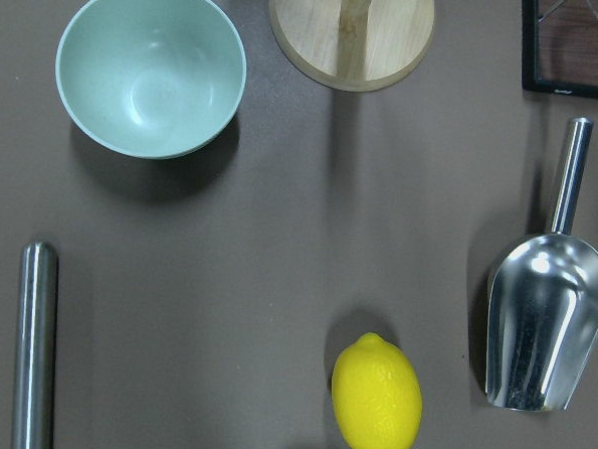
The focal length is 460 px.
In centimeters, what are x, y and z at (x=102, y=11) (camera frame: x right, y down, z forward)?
(-14.6, -15.7, 33.9)

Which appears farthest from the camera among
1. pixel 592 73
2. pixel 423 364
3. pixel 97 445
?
pixel 592 73

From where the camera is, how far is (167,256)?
1.221 feet

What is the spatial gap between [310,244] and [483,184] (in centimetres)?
16.4

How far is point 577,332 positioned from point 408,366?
5.86 inches

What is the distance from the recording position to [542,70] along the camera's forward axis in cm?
41.9

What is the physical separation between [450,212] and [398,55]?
144 mm

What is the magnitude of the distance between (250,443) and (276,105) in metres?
0.28

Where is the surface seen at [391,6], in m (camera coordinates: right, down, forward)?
(0.082, -0.192, 0.408)

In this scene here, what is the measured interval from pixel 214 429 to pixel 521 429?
9.90 inches

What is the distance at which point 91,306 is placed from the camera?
0.36 meters

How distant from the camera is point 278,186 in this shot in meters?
0.39

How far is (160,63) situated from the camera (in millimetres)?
379

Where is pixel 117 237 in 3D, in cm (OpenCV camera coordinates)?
(-14.5, 1.0, 36.9)

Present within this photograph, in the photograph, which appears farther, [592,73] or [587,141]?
[592,73]

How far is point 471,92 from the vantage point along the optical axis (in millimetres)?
421

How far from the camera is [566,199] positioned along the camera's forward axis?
37.1cm

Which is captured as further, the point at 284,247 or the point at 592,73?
the point at 592,73

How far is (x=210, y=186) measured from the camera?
383 millimetres

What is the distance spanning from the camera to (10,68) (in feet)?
1.23

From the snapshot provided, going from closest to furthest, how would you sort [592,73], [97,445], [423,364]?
[97,445], [423,364], [592,73]

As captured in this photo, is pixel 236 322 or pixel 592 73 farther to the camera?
pixel 592 73

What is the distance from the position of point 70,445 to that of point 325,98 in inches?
13.41
